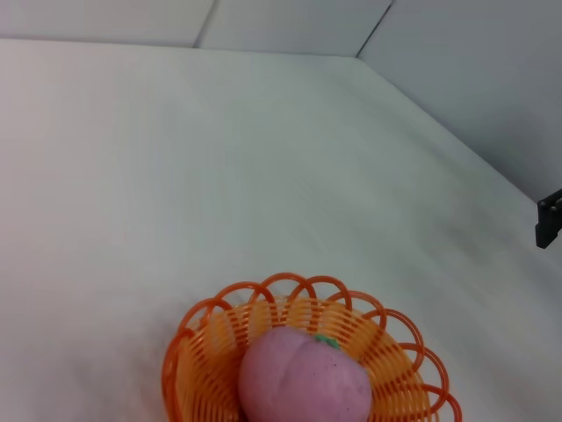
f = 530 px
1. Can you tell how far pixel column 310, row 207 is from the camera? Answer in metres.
0.454 meters
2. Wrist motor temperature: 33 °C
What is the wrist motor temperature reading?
33 °C
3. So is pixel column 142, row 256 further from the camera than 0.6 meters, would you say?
Nope
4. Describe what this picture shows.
An orange woven basket with a looped rim holds a pink, peach-like fruit on a pale surface, with a small dark object at the right edge.
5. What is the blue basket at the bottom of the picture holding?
The basket is orange, not blue; it holds a pink, peach-like fruit.
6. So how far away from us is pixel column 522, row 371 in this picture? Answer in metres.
0.433 meters
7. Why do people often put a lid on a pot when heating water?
A lid traps heat and steam, so the water boils faster.
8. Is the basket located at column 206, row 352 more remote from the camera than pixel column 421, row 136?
Nope
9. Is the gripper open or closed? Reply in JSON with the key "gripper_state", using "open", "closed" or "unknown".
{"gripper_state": "unknown"}
